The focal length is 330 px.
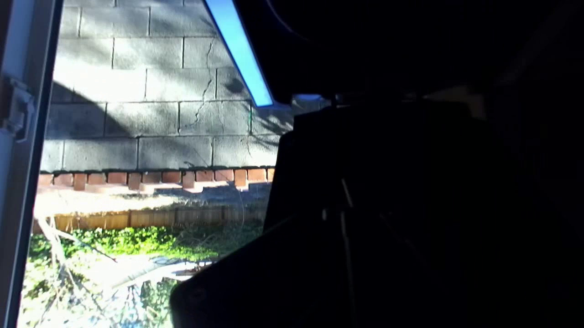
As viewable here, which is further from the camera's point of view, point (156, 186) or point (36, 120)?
point (156, 186)

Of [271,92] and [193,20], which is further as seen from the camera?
[193,20]

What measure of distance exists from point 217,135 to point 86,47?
2.933 feet

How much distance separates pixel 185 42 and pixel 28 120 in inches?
67.26

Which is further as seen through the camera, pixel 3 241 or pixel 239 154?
pixel 239 154

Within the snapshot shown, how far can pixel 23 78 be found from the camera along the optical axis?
0.402 metres

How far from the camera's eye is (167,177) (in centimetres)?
182.0

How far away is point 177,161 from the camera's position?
6.010 ft

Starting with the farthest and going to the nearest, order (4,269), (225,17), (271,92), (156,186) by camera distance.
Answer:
(156,186), (4,269), (271,92), (225,17)

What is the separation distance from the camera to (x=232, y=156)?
6.057 ft

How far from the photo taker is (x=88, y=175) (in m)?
1.813

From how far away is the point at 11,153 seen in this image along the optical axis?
38.1 centimetres

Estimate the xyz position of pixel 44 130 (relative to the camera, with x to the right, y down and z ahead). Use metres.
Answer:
(-0.312, -0.043, 0.417)

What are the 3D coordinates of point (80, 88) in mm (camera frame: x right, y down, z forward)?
(-1186, -427, 1860)

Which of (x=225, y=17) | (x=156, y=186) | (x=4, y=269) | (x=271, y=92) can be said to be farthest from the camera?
(x=156, y=186)

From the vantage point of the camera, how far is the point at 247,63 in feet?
0.721

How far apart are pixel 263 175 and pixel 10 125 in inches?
58.24

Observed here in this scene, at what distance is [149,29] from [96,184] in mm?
924

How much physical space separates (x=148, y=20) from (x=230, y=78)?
59.1 cm

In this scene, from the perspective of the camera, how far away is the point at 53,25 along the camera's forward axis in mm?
440

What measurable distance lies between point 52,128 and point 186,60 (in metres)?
0.820

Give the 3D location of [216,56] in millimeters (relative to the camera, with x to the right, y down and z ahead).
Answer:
(-445, -625, 1921)

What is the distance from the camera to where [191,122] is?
186.1cm
